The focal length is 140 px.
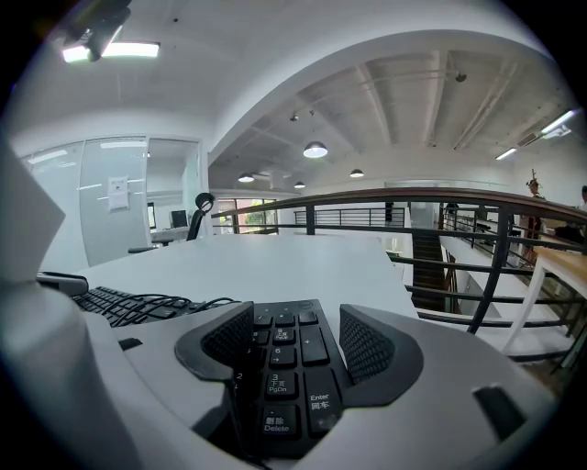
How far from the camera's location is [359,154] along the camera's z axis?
16.376 feet

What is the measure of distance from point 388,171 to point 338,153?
2.12 meters

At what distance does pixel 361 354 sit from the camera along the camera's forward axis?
0.199ft

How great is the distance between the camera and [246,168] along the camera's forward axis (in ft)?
16.94

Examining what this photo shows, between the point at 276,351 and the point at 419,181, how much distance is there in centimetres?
689.1

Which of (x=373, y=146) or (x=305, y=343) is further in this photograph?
(x=373, y=146)

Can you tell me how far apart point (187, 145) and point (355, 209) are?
6.08 metres

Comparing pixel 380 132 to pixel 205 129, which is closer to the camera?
pixel 205 129

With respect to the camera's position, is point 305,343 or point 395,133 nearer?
point 305,343

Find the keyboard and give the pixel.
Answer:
[293, 368]

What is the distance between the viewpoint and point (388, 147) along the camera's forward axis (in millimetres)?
4313

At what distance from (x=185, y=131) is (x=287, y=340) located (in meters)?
3.00

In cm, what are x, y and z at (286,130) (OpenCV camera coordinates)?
(-21.7, -301.0, 334.5)

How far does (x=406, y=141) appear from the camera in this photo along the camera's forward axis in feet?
12.13

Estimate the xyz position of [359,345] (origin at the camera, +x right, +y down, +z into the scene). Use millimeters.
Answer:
(38, 62, 63)

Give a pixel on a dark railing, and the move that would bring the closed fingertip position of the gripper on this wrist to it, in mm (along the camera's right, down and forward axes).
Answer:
(413, 197), offset (610, -256, 458)

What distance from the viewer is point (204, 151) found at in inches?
75.57

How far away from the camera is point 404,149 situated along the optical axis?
401.0 centimetres

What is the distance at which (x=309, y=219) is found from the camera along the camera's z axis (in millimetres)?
1064

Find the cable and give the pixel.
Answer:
(157, 304)
